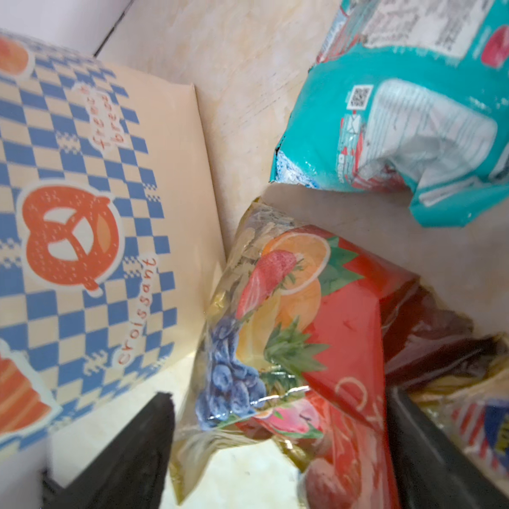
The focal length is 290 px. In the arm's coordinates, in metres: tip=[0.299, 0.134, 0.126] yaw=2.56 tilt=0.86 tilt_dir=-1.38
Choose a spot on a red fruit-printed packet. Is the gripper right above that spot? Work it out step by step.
Red fruit-printed packet: pixel (315, 313)
Where the gripper would land: (296, 398)
Offset right in the picture ≈ 0.006 m
Offset up in the picture ≈ 0.028 m
Picture right, in the arm's axes = (cos(yaw), sin(yaw)) = (cos(2.56), sin(2.56)) = (-0.836, 0.549)
Picture up, in the arm's axes = (-sin(yaw), cos(yaw)) = (-0.549, -0.836)
Move = offset right · picture right + offset up · picture up = 0.006 · (-0.836, 0.549) + 0.028 · (-0.549, -0.836) = (-0.020, -0.020) m
Target = tip + move = (0.299, 0.134) + (-0.020, -0.020) = (0.279, 0.114) m
Distance to move = √((-0.020)² + (-0.020)²) = 0.028 m
Lined up (within 0.02 m)? 0.028 ≥ 0.02, so no
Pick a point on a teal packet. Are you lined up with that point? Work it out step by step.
Teal packet: pixel (439, 85)
Where the gripper would land: (296, 398)
Offset right in the picture ≈ 0.042 m
Offset up in the picture ≈ 0.128 m
Picture right, in the arm's axes = (cos(yaw), sin(yaw)) = (cos(2.56), sin(2.56)) = (-0.836, 0.549)
Picture up, in the arm's axes = (-sin(yaw), cos(yaw)) = (-0.549, -0.836)
Move = offset right · picture right + offset up · picture up = 0.042 · (-0.836, 0.549) + 0.128 · (-0.549, -0.836) = (-0.105, -0.084) m
Target = tip + move = (0.299, 0.134) + (-0.105, -0.084) = (0.194, 0.050) m
Distance to move = √((-0.105)² + (-0.084)²) = 0.134 m
Lined up (within 0.02 m)? 0.134 ≥ 0.02, so no
